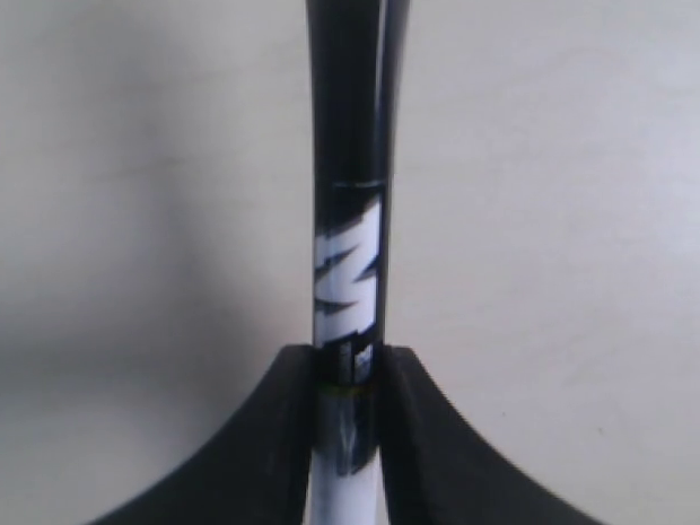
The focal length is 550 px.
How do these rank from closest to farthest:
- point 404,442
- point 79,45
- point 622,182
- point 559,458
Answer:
1. point 404,442
2. point 79,45
3. point 622,182
4. point 559,458

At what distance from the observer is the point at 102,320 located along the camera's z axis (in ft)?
0.43

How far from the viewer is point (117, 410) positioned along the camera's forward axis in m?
0.14

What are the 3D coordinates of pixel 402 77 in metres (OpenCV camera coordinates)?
(0.012, -0.043, 0.127)

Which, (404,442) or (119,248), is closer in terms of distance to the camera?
(404,442)

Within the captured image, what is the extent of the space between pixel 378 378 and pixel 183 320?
0.06 meters

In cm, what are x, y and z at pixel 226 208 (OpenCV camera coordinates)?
(-2.9, -1.3, 13.0)

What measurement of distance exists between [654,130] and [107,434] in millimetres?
155

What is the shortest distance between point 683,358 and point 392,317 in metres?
0.09

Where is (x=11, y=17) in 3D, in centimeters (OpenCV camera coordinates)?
(-6.9, -5.0, 11.3)

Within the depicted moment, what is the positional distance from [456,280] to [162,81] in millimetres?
84

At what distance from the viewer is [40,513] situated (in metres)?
0.14

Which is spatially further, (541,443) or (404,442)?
(541,443)

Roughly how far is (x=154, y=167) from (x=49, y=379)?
57mm

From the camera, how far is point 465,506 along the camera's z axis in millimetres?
66

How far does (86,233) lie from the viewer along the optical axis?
4.98 inches

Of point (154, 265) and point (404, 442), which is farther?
point (154, 265)

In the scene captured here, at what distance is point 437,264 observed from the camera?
0.462ft

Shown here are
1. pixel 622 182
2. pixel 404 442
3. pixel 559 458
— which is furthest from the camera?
pixel 559 458

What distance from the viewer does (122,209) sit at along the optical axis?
0.13 m

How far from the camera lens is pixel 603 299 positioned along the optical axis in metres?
0.15

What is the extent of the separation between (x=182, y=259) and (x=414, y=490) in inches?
3.14

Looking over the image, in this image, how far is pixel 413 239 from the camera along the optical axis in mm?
138
